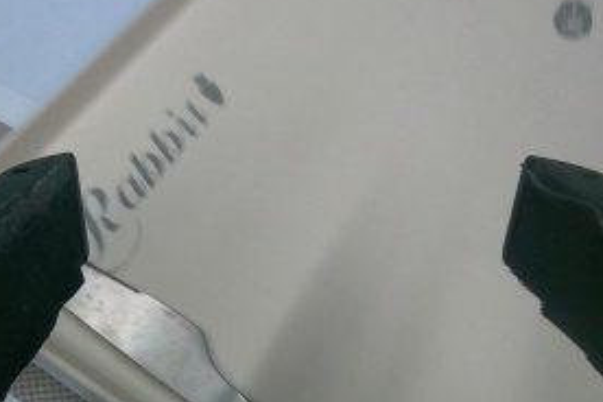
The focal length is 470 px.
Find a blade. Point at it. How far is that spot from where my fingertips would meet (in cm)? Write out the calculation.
Where the fingertips would meet: pixel (305, 221), depth ≈ 11.2 cm
Blade: pixel (127, 317), depth ≈ 16.2 cm
Ahead = object depth - fingertip depth = 16.2 - 11.2 = 5.0 cm
Right of the fingertips ≈ -5.6 cm
Down from the fingertips ≈ 3.6 cm
Straight-line distance = √(ahead² + right² + down²) = √(5.0² + (-5.6)² + 3.6²) = 8.3 cm
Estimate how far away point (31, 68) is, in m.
0.220
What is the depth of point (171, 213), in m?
0.182
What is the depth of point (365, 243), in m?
0.179
